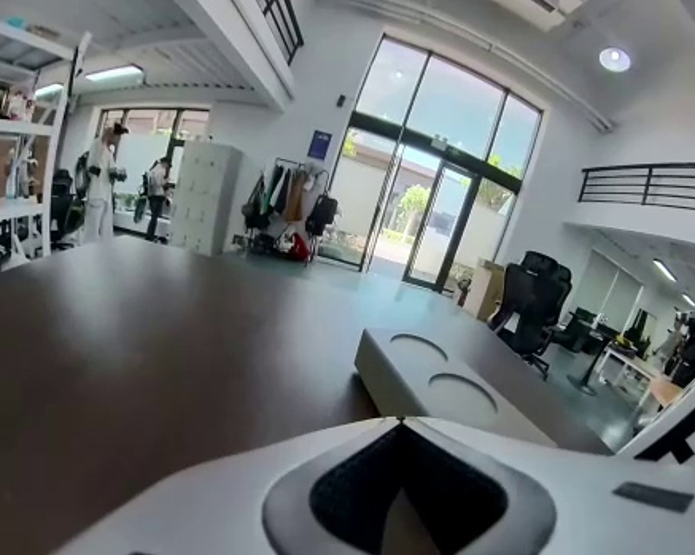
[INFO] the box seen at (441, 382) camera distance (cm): 23.4
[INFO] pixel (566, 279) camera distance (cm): 204.5
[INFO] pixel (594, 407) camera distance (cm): 147.8
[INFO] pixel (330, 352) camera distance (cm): 37.2
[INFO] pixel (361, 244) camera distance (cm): 461.8
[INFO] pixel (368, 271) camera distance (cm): 472.5
